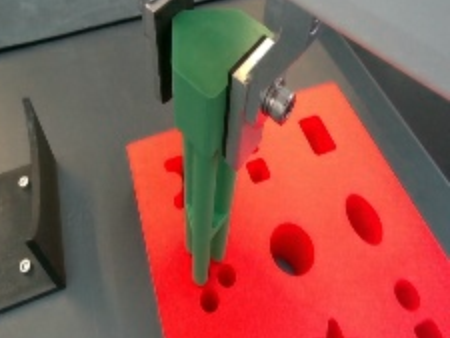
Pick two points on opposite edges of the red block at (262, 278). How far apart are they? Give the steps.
True size ≈ 22.8 cm
Opposite edges: (158, 299), (437, 243)
Apparent size = sqrt((437 - 158)^2 + (299 - 243)^2) = 285 px
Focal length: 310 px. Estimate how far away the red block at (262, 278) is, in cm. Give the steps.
Distance = focal length * true size / apparent size = 310 * 22.8 / 285 = 24.8 cm
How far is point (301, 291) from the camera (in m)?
0.236
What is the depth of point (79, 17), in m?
0.449
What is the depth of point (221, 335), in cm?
22.2
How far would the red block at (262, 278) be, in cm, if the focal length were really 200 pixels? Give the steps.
Distance = focal length * true size / apparent size = 200 * 22.8 / 285 = 16.0 cm
